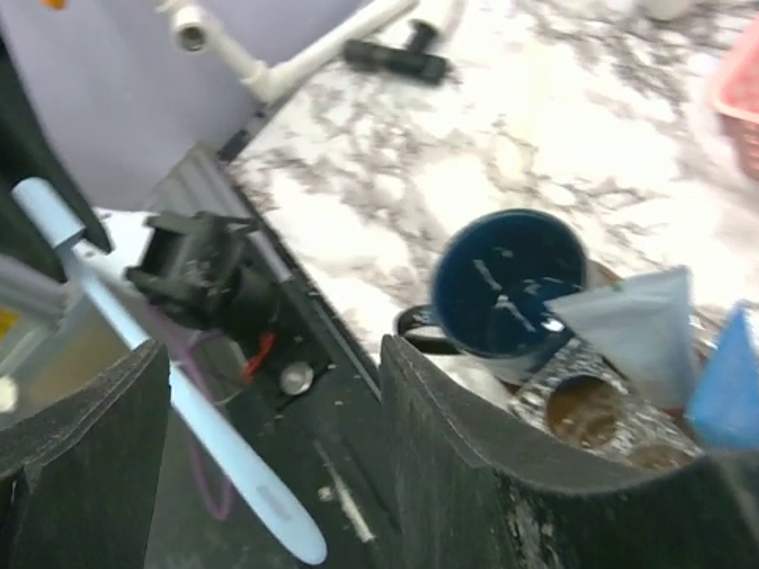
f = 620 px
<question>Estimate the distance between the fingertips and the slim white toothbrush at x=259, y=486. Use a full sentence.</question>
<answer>The separation between the fingertips and the slim white toothbrush at x=259, y=486 measures 10.8 cm.</answer>
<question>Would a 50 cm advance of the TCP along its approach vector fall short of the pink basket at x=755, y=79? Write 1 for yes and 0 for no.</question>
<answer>0</answer>
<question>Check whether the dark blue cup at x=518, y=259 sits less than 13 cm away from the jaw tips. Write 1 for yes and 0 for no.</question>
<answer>0</answer>
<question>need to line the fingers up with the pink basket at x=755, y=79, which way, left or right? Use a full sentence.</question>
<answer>Compared with the jaws, the pink basket at x=755, y=79 is off to the right.</answer>
